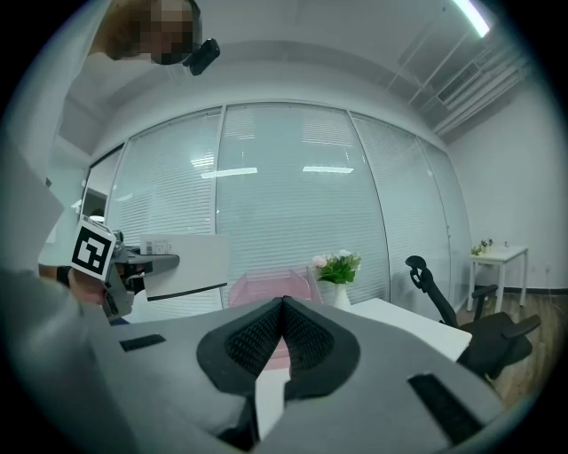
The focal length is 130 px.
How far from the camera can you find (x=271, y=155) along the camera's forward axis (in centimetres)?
80.4

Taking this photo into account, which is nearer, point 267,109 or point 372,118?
point 267,109

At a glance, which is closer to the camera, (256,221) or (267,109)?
(256,221)

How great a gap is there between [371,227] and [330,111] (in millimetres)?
1077

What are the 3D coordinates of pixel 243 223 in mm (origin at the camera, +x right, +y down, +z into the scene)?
(-226, -11, 714)

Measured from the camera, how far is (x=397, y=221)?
82.8 centimetres

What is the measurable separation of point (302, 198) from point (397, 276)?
87.0cm

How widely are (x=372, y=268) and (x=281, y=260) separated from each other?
0.581 m

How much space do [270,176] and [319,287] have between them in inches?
26.60

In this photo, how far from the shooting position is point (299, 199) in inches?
30.26

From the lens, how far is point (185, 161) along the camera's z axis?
745 mm

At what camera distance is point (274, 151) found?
81.3 cm

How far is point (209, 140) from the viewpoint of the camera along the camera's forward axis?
78.9 cm

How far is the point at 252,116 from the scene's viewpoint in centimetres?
86.0

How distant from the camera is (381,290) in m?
0.727

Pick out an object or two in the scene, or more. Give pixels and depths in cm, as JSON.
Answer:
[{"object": "organizer", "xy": [265, 286], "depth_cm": 61.9}]

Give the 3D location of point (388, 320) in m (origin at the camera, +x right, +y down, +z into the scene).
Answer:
(0.472, 0.433, 0.444)

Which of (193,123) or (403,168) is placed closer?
(193,123)
